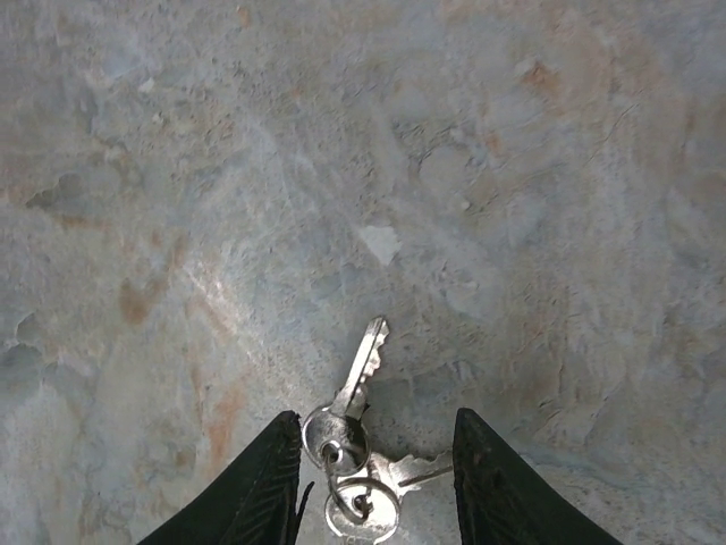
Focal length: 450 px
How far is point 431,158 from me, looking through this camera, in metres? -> 0.112 metres.
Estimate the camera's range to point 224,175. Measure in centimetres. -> 12.0 centimetres.
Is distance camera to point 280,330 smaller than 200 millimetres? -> Yes.
